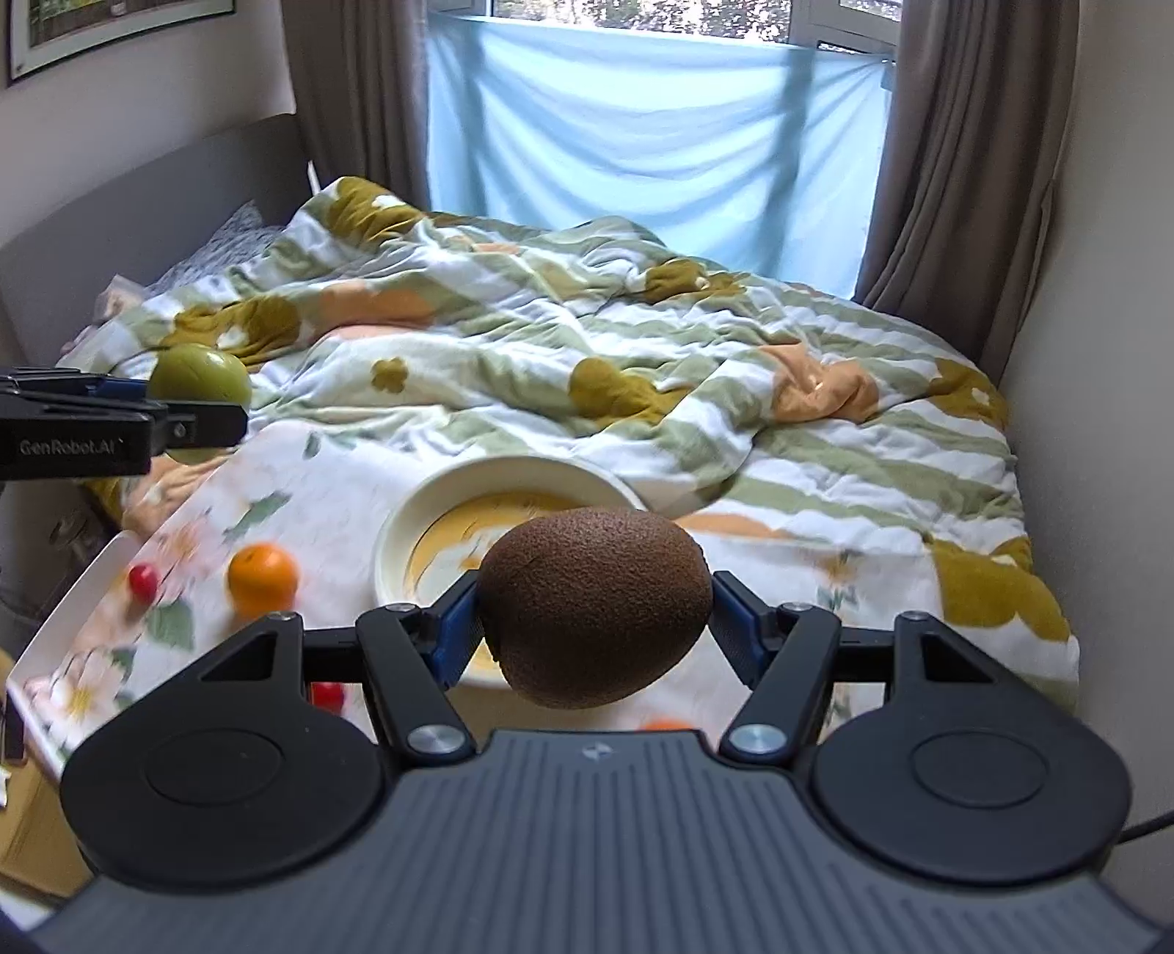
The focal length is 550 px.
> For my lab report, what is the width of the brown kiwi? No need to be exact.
About 2 inches.
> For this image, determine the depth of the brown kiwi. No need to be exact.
About 4 inches.
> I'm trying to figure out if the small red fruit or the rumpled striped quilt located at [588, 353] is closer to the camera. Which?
The small red fruit.
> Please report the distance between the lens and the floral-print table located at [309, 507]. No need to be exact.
About 17 inches.
